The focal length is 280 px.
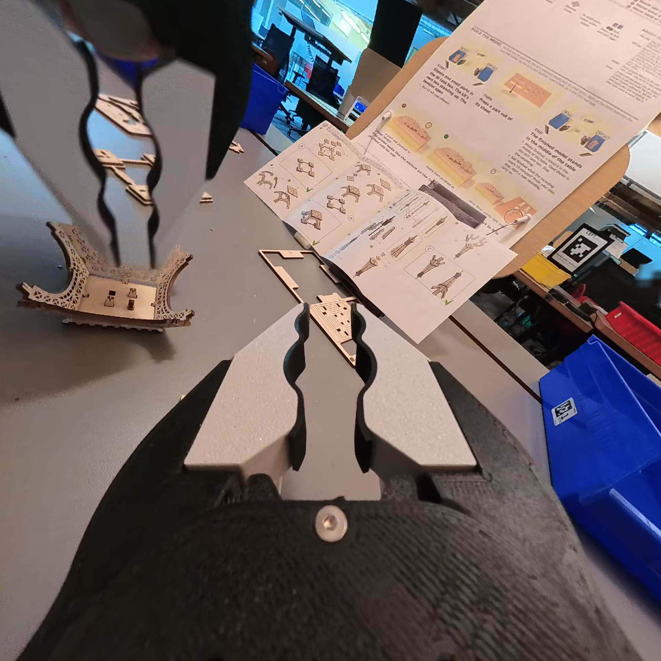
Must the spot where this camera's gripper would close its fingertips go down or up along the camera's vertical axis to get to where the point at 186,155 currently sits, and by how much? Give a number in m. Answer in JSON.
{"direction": "up", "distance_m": 0.064}

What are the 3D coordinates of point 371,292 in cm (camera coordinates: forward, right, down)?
(32.7, 4.8, -4.5)

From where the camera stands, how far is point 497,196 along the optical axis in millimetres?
379

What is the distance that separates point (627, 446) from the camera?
23.9cm

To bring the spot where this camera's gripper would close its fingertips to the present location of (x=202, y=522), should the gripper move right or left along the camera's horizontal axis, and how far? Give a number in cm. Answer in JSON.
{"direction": "left", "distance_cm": 2.3}

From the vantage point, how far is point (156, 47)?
0.116 metres

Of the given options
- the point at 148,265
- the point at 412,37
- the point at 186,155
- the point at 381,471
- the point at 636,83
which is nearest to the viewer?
the point at 381,471

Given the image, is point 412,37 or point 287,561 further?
point 412,37

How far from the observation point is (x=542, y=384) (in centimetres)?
45.2

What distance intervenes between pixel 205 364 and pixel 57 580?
10.7 cm

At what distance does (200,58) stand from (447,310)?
283 mm

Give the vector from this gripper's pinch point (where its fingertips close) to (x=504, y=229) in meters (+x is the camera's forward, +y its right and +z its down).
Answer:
(0.219, 0.234, -0.120)

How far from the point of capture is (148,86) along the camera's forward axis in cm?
10.5

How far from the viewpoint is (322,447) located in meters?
0.183

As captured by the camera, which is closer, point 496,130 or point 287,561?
point 287,561

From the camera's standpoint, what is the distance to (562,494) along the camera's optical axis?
26.1 centimetres

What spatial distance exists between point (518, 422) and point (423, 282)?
20.9 cm

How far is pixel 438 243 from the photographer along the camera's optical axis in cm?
34.7

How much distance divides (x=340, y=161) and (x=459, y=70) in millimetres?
218

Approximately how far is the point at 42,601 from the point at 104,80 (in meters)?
0.608

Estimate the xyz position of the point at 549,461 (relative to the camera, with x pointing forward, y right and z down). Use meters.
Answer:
(0.310, 0.245, 0.147)

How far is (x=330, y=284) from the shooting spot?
33.7 centimetres

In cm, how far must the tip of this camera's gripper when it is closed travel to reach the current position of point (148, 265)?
15.7

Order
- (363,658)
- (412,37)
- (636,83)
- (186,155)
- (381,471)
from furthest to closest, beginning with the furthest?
(412,37), (636,83), (186,155), (381,471), (363,658)

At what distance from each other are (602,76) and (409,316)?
412 millimetres

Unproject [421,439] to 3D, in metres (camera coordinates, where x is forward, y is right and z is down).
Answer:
(0.068, 0.022, 0.027)

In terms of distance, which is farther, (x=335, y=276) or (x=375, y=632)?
(x=335, y=276)
